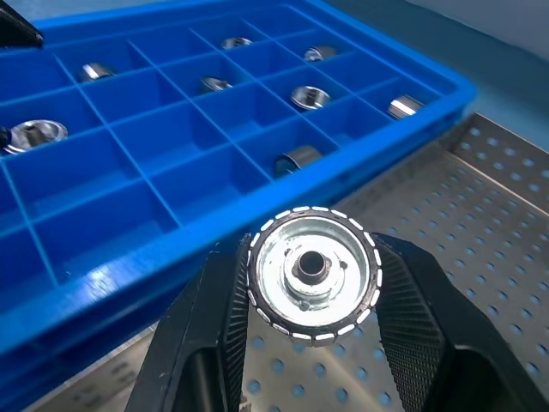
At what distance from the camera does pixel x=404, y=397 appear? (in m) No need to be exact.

0.07 metres

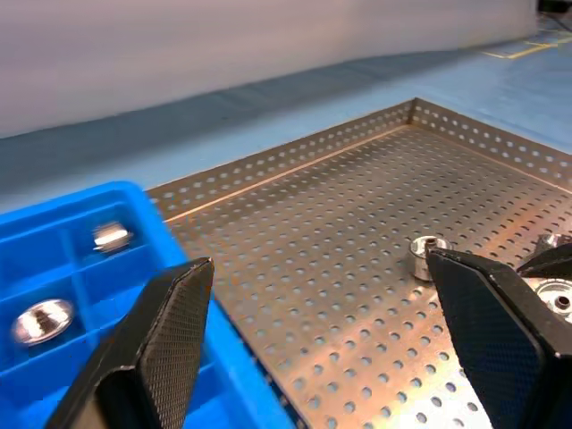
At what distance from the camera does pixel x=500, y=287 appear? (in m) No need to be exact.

0.07 metres

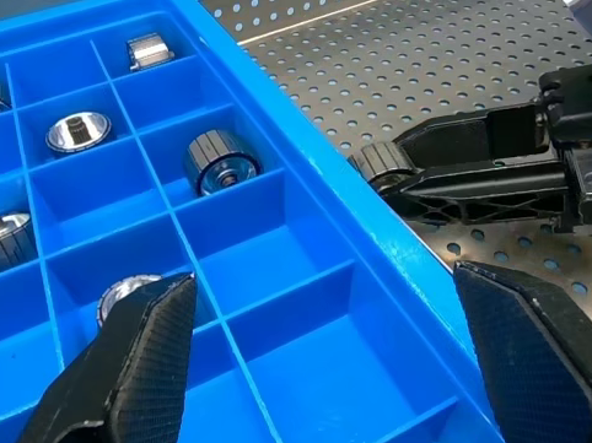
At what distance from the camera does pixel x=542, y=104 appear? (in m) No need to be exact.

0.20 metres

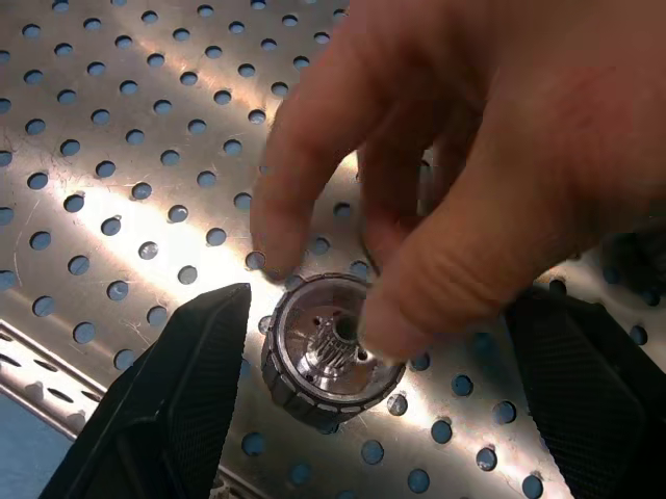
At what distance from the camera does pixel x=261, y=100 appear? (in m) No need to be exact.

0.16 metres

